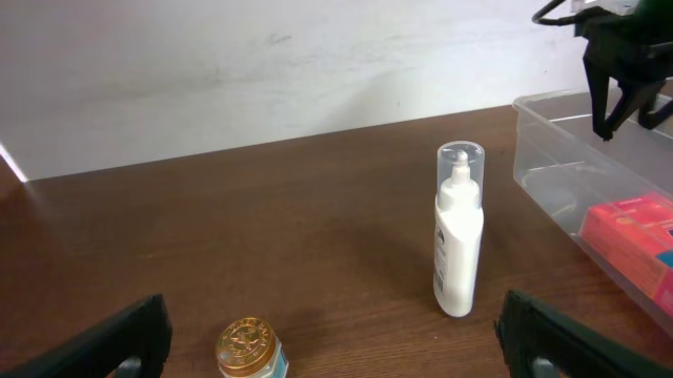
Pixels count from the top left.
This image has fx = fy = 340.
Looking from the camera, how much further away is the point at (465,103) than the point at (638,322)?
by 368 mm

Is the point at (313,227) or the point at (276,188) the nearer one?
The point at (313,227) is in front.

For this image, determine the depth of the point at (355,30).
Its depth is about 542 mm.

Is the camera closer to the point at (151,149) than to the point at (643,112)? (yes/no)
no

I'd like to know the distance between the point at (313,227) and the point at (638,322).
Roughly 298 mm in a straight line.

